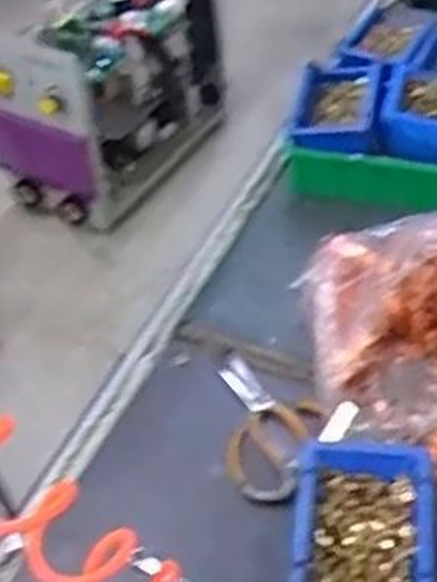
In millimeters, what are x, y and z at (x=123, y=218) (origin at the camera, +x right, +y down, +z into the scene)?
(-119, -92, 1195)

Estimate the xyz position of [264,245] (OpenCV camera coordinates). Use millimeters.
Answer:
(55, -54, 1123)

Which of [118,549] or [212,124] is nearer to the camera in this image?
[118,549]

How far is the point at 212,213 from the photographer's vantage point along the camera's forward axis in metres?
1.19

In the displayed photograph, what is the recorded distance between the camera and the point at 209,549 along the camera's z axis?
87.0 centimetres

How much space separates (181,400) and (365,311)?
216 millimetres

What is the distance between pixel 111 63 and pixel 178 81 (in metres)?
0.13

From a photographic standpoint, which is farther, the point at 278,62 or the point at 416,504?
the point at 278,62

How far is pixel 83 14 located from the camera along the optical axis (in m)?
1.14

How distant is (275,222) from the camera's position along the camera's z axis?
1139 mm

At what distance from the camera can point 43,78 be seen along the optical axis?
1.07 m

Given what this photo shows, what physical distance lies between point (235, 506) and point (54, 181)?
46.6 cm

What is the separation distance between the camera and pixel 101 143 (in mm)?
1191

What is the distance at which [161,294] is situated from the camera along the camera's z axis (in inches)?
43.16

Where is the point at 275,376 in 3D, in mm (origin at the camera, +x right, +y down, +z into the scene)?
(61, 91, 1003)

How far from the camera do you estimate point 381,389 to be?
0.88m

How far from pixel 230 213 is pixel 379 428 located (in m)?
0.42

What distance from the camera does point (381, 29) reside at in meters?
1.32

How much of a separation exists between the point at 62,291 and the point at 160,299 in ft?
0.41

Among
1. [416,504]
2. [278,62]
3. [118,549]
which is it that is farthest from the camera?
[278,62]

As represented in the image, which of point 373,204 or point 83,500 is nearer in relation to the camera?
point 83,500

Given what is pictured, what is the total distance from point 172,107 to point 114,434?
46.3 centimetres

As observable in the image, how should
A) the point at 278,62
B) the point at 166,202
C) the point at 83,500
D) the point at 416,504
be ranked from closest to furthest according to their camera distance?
the point at 416,504, the point at 83,500, the point at 166,202, the point at 278,62
